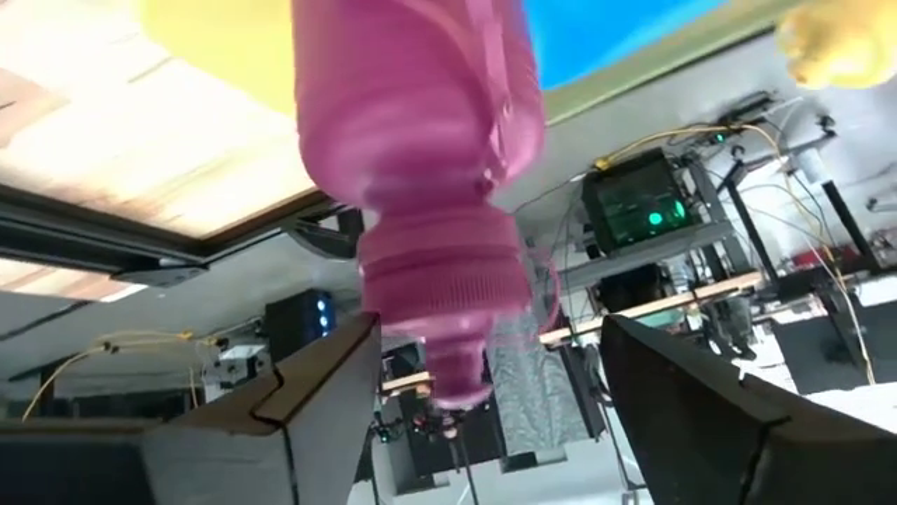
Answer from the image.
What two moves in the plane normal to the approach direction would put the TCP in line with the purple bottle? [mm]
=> left: 18; up: 52
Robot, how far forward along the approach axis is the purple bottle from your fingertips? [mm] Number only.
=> 21
